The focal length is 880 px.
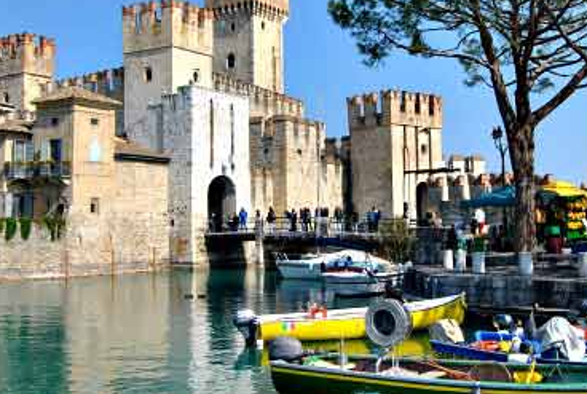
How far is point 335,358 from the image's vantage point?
39.8 ft

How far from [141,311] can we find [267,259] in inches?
790

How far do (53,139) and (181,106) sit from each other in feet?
23.4

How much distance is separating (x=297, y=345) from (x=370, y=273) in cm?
1730

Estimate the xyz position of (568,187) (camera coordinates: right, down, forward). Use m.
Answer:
(7.92, -0.27, 25.02)

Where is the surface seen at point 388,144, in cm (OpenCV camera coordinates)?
(507, -281, 4660)

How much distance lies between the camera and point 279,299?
1065 inches

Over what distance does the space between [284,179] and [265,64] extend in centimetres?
1163

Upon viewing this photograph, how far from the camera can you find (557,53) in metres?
20.8

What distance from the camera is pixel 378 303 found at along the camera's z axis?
1145 centimetres

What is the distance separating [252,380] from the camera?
13.8 metres

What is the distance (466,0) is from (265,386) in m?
11.4

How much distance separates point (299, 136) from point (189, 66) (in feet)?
22.1

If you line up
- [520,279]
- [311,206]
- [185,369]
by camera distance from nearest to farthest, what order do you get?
[185,369] < [520,279] < [311,206]

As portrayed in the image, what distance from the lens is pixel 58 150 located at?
35.2 meters

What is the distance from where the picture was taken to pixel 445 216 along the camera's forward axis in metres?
36.7

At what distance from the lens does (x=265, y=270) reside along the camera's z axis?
41532 millimetres

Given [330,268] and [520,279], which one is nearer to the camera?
[520,279]

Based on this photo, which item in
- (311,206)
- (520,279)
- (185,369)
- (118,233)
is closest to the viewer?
(185,369)

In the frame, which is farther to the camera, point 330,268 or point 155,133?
point 155,133

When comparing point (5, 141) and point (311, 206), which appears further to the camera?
point (311, 206)

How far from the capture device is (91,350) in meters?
16.7

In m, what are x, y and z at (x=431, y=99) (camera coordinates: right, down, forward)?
(7.69, -5.42, 48.48)
